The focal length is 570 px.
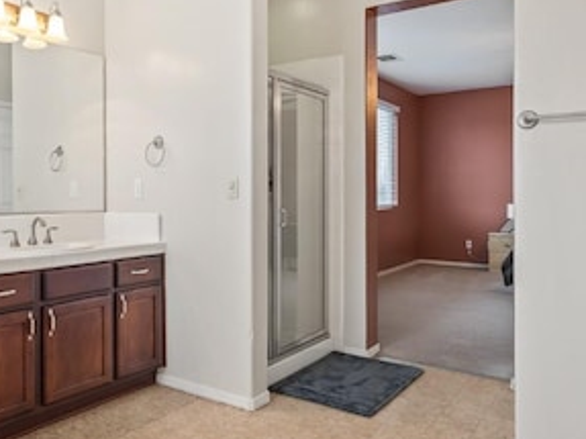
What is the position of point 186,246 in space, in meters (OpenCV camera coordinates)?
(-0.61, 0.15, 3.18)

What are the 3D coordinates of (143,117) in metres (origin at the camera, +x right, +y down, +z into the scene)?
(-0.90, -0.61, 3.28)

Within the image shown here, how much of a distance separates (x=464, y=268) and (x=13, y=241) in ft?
22.8

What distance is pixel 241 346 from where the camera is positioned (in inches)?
119

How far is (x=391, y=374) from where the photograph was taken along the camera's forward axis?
3665 mm

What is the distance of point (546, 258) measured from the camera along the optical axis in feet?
7.94

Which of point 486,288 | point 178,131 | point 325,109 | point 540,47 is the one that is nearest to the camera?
point 540,47

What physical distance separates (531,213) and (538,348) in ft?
1.73

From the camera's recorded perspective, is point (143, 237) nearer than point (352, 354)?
Yes

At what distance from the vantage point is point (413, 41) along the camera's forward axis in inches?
239

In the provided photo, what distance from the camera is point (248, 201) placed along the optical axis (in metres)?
2.94

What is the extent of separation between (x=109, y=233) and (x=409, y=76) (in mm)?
5438

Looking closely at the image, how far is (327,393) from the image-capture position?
3.30 meters

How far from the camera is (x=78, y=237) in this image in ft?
10.8

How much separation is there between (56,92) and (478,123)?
22.8 feet

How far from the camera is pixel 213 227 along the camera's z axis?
10.1 feet

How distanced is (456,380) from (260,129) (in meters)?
1.91

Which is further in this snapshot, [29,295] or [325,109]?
[325,109]

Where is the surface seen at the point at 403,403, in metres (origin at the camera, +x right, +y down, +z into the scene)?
(0.55, 0.96, 3.22)

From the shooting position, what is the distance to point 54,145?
3.14 metres

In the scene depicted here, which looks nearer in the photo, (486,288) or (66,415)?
(66,415)

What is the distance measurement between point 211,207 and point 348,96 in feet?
4.82

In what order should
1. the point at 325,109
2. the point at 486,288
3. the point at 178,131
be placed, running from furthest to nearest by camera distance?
the point at 486,288 → the point at 325,109 → the point at 178,131
